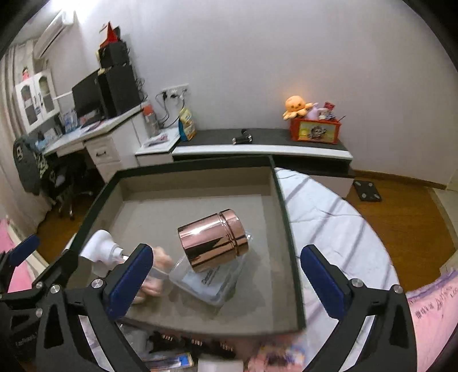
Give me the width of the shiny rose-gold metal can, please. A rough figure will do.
About 5 centimeters.

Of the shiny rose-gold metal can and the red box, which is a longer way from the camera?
The red box.

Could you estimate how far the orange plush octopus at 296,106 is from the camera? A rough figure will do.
About 93 centimeters.

